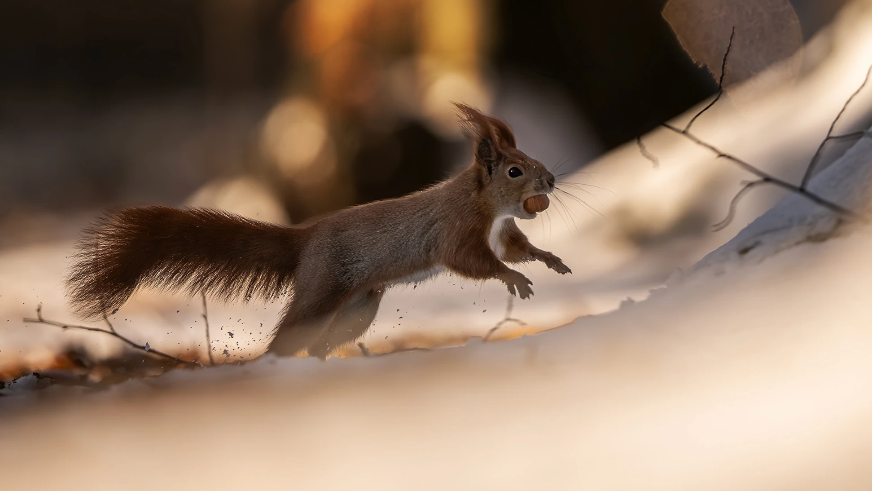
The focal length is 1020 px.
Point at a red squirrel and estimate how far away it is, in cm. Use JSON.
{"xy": [329, 249], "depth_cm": 74.2}
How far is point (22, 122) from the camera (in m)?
1.11
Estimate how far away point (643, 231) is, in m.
0.99
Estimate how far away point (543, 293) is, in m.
0.89
